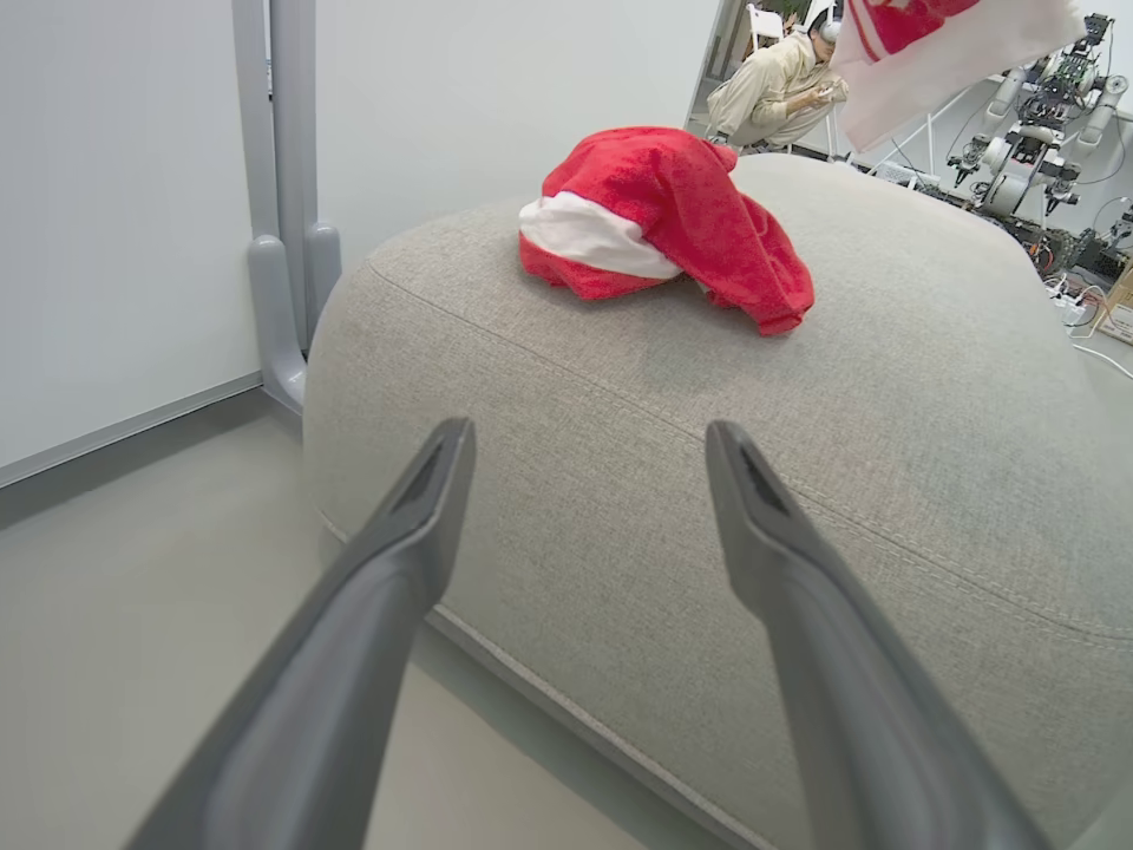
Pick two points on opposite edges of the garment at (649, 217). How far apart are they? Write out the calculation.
Actual span ≈ 15.7 cm
Edge pixels: (544, 196), (792, 246)
Span in the image = √((792 - 544)² + (246 - 196)²) = 253 px
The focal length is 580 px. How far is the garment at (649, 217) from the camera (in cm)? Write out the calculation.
Distance = focal length · actual span / span in the image = 580 · 15.7 / 253 = 36.0 cm
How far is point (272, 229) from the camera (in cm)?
62.6
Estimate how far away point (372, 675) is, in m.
0.070
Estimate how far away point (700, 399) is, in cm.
32.0
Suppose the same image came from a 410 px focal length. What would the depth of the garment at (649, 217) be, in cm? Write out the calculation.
Distance = focal length · actual span / span in the image = 410 · 15.7 / 253 = 25.4 cm
